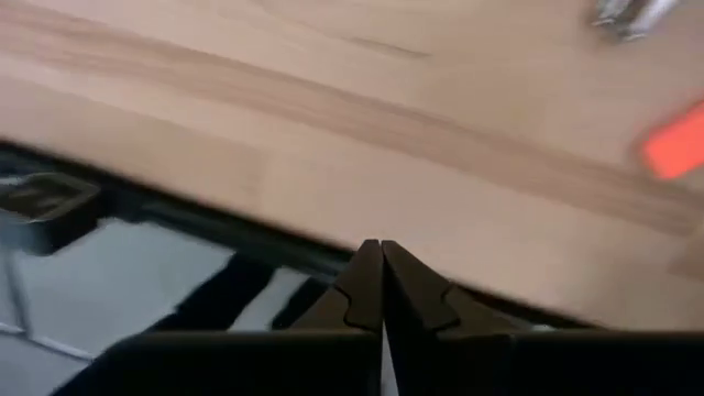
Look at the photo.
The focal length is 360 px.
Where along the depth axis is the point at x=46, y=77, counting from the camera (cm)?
Estimated at 21.9 cm.
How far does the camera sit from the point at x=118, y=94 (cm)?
The camera is 21.4 cm from the point at x=118, y=94.
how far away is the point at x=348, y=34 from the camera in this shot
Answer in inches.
That's 6.9 in.
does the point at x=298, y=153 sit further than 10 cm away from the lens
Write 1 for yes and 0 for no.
1
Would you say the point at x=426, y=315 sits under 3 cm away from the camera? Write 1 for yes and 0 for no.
0
